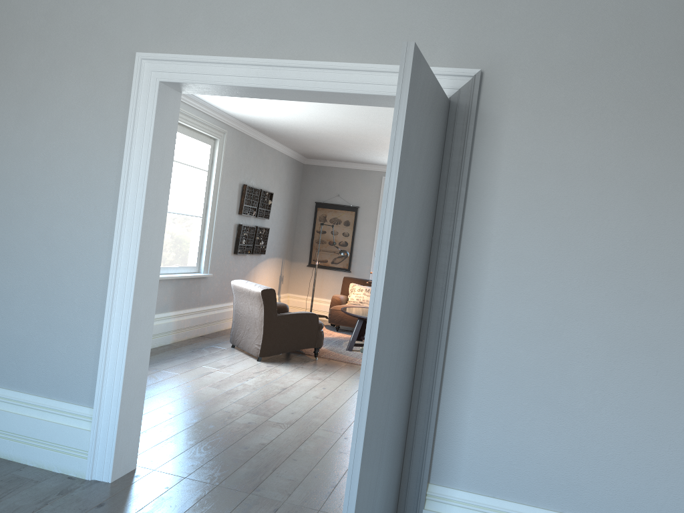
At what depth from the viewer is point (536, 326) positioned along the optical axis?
2549mm

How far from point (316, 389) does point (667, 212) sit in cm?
370

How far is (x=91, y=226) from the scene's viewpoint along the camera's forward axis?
3.10 metres

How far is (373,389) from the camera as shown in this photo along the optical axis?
2017 millimetres

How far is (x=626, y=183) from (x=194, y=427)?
3058 mm

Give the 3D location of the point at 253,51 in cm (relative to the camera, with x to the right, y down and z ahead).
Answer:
(-43, -98, 289)

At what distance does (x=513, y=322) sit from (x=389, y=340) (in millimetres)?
708

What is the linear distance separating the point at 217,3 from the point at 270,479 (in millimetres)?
2553

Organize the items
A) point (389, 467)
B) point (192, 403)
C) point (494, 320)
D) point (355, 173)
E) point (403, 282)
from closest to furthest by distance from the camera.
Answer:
point (403, 282)
point (389, 467)
point (494, 320)
point (192, 403)
point (355, 173)

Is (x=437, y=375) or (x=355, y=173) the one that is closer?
(x=437, y=375)

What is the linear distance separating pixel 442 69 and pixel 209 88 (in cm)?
119

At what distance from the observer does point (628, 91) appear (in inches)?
97.3

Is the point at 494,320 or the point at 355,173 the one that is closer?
the point at 494,320

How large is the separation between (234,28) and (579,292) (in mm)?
2038

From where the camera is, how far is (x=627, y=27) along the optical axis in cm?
248

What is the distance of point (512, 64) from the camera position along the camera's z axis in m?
2.59

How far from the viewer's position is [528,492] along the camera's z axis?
2547mm

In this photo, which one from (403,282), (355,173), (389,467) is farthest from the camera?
(355,173)

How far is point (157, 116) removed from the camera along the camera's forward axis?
3.03 meters

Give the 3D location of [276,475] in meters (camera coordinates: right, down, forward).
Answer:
(-0.37, 1.28, 3.39)

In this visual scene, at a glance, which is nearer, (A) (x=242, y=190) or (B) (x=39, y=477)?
(B) (x=39, y=477)

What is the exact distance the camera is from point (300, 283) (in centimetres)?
1040

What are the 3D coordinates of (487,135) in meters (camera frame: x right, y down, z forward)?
(0.64, -0.52, 2.61)
